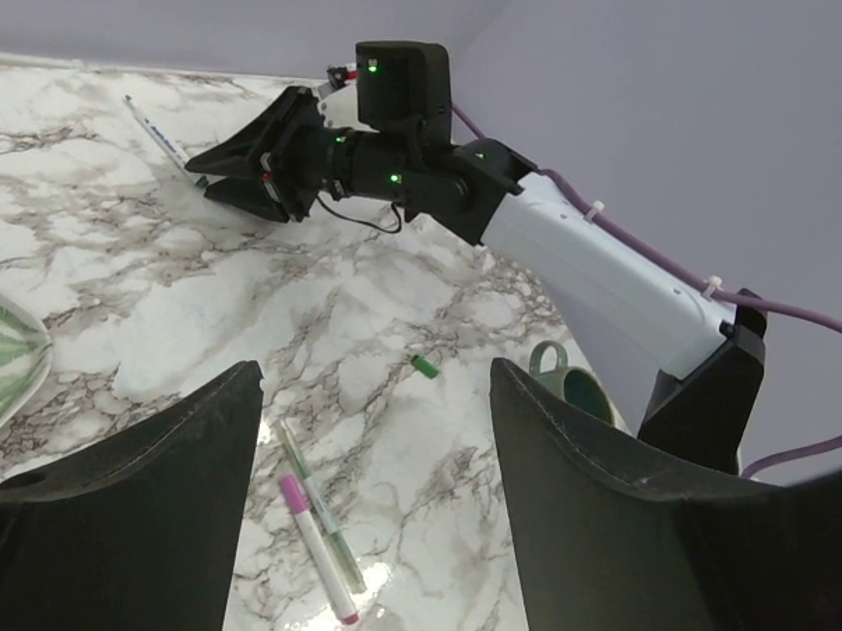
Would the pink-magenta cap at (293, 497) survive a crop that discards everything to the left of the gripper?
no
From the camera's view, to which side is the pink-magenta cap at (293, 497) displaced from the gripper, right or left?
left
